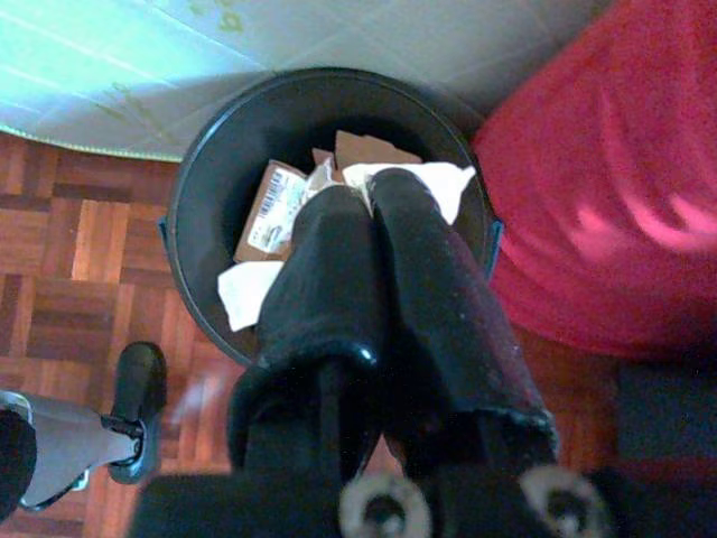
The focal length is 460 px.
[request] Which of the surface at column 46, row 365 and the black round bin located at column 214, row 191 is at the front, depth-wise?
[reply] black round bin located at column 214, row 191
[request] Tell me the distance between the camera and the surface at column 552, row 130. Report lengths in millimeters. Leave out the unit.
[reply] 311
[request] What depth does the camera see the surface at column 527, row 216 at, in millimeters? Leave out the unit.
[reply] 377
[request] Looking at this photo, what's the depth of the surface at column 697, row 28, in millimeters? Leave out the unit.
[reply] 200
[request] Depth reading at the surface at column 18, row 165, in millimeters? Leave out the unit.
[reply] 709
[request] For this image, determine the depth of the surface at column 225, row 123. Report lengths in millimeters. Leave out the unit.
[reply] 427
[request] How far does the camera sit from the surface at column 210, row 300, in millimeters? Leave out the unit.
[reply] 448
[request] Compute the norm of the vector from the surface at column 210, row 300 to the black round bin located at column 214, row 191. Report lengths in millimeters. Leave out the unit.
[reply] 119
